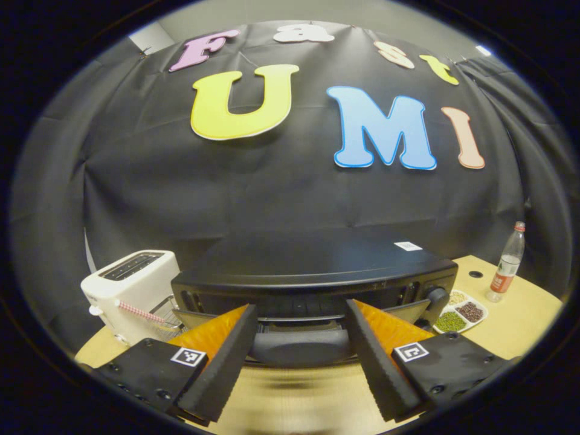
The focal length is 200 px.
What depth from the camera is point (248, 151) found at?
1.523 feet

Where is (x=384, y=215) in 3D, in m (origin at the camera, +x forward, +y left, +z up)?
(0.486, -0.259, 0.006)

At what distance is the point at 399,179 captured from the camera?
1.563 feet

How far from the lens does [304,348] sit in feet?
0.366

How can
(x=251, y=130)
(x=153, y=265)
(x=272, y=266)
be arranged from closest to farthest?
(x=272, y=266) → (x=153, y=265) → (x=251, y=130)

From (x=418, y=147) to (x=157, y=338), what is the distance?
2.801ft

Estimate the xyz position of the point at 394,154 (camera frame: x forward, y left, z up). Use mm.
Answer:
(472, -301, 209)

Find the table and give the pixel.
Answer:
(518, 326)

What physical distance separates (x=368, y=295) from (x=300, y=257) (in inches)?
4.00

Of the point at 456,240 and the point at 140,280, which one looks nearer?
the point at 140,280

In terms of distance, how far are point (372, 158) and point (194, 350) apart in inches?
21.84

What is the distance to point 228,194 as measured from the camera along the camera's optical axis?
0.483 meters

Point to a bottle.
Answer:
(507, 263)

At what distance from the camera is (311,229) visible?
494mm

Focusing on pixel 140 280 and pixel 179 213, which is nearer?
pixel 140 280

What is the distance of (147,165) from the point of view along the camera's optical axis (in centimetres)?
45.8

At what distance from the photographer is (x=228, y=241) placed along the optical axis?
33.5cm

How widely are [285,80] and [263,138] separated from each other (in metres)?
0.256

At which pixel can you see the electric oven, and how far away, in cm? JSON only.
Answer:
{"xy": [318, 278], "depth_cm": 18.3}

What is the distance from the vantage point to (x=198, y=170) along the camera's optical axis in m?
0.468
